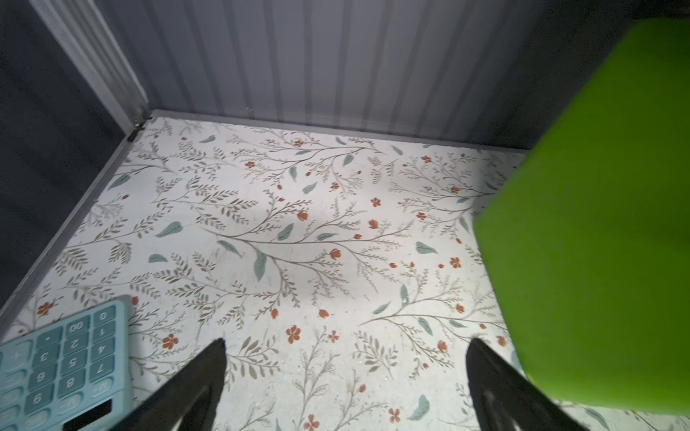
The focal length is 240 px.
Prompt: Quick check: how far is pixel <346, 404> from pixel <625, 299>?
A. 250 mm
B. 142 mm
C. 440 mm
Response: A. 250 mm

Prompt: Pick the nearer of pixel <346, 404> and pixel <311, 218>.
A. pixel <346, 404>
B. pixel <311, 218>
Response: A. pixel <346, 404>

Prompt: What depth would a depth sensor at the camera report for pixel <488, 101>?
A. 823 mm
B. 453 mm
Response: B. 453 mm

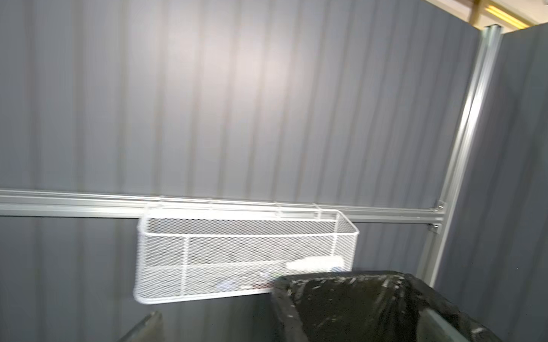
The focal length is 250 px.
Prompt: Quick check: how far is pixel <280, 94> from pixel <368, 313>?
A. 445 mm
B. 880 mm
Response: A. 445 mm

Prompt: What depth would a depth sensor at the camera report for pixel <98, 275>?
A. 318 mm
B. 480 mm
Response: B. 480 mm

